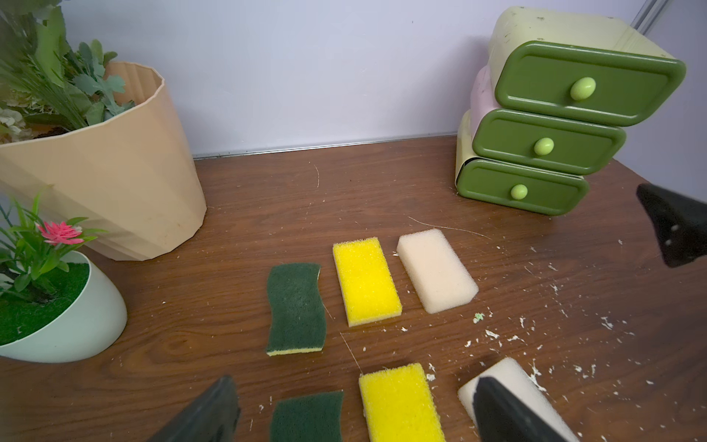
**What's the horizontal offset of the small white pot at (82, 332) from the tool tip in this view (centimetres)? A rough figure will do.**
27 cm left

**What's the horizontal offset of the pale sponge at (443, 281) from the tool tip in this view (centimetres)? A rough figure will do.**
12 cm right

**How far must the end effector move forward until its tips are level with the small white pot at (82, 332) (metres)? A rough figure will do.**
~0.12 m

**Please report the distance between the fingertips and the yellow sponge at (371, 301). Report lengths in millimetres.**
~224 mm

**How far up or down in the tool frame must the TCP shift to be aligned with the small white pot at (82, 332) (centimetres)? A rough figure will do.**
10 cm down

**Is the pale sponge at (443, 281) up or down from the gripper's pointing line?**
down

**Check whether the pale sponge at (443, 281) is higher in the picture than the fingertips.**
yes

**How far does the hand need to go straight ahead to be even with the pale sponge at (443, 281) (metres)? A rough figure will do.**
~0.21 m

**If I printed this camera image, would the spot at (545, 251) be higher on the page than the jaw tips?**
yes

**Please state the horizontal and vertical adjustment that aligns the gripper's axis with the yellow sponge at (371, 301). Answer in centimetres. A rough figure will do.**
2 cm right and 12 cm down

